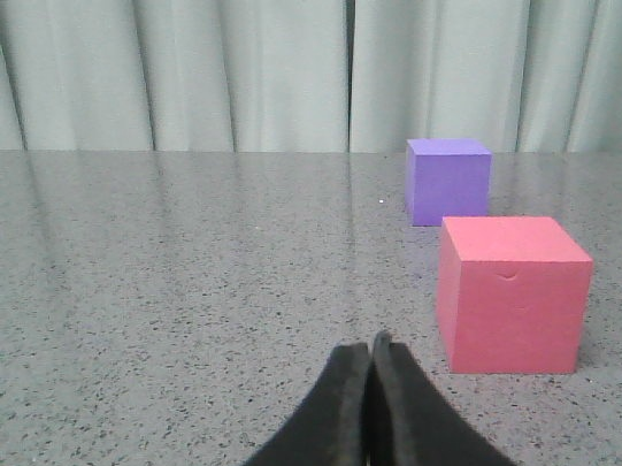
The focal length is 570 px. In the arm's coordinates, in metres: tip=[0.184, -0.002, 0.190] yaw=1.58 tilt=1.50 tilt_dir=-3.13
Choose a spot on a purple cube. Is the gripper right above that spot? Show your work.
Purple cube: at (448, 172)
Going straight down, the gripper lands: below the picture
Gap right in the picture ≈ 0.068 m
Gap up in the picture ≈ 0.339 m
Picture right, in the arm's axes = (cos(yaw), sin(yaw)) = (cos(1.58), sin(1.58)) = (-0.009, 1.000)
Picture up, in the arm's axes = (-sin(yaw), cos(yaw)) = (-1.000, -0.009)
Move = gap right × picture right + gap up × picture up = 0.068 × (-0.009, 1.000) + 0.339 × (-1.000, -0.009) = (-0.340, 0.065) m
Goal = tip + move = (0.184, -0.002) + (-0.340, 0.065) = (-0.156, 0.063) m
Distance to move = √((-0.340)² + 0.065²) = 0.346 m
Lined up (within 0.02 m)? 0.346 ≥ 0.02, so no
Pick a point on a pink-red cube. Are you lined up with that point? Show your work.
Pink-red cube: at (514, 273)
Going straight down, the gripper lands: below the picture
Gap right in the picture ≈ 0.068 m
Gap up in the picture ≈ 0.135 m
Picture right, in the arm's axes = (cos(yaw), sin(yaw)) = (cos(1.58), sin(1.58)) = (-0.009, 1.000)
Picture up, in the arm's axes = (-sin(yaw), cos(yaw)) = (-1.000, -0.009)
Move = gap right × picture right + gap up × picture up = 0.068 × (-0.009, 1.000) + 0.135 × (-1.000, -0.009) = (-0.136, 0.067) m
Goal = tip + move = (0.184, -0.002) + (-0.136, 0.067) = (0.048, 0.065) m
Distance to move = √((-0.136)² + 0.067²) = 0.152 m
Lined up (within 0.02 m)? 0.152 ≥ 0.02, so no
